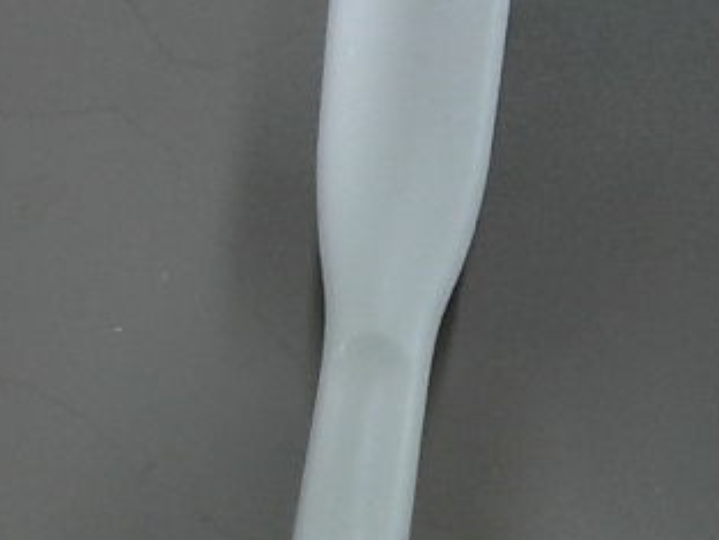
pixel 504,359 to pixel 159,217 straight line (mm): 99
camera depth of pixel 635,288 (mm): 274
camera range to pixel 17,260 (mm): 293
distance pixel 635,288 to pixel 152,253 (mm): 128
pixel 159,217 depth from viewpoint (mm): 288
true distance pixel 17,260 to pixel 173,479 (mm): 72
